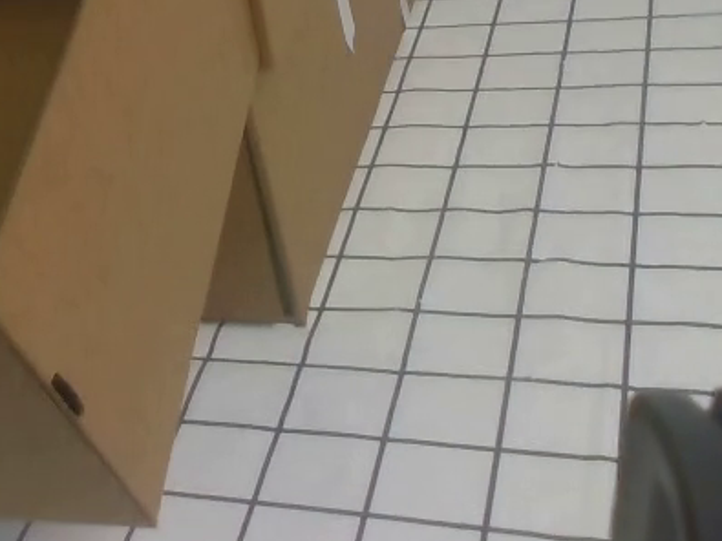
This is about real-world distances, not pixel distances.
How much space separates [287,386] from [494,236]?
0.135 metres

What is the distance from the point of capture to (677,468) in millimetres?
89

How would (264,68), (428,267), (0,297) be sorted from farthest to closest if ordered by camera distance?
(428,267), (264,68), (0,297)

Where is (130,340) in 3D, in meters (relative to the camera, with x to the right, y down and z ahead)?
(-0.065, 0.020, 0.307)

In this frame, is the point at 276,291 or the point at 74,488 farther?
the point at 276,291

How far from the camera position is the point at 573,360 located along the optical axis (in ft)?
1.599

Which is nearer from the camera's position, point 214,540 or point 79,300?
point 79,300

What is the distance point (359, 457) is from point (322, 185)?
0.150 metres

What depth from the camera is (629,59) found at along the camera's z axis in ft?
2.172

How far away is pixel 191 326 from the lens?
14.06 inches

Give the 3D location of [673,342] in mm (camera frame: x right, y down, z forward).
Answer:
(133, 31, 488)

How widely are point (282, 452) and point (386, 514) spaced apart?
2.23 inches

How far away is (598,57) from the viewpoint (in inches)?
26.35

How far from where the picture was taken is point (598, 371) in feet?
1.578

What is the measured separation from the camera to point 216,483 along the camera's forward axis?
1.519ft

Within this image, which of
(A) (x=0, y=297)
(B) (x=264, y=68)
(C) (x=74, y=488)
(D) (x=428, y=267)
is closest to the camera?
(A) (x=0, y=297)

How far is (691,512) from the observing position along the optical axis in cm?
7.8

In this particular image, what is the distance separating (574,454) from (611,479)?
0.059ft

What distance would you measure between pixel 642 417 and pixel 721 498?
0.026 m

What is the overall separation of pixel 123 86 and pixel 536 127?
0.365 metres

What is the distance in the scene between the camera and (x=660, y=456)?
0.311 ft

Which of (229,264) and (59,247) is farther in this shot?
(229,264)

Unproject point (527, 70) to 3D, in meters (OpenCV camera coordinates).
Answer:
(0.099, -0.120, 0.671)
